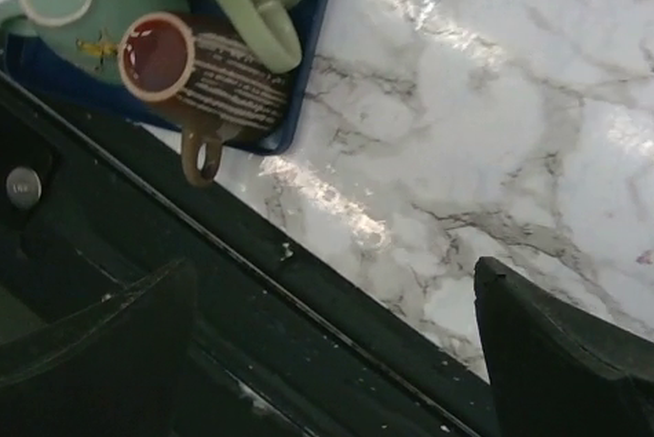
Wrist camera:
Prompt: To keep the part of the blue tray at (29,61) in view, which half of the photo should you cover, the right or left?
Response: right

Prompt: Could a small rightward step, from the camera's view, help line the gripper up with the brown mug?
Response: no

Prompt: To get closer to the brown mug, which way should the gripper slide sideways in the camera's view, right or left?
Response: left

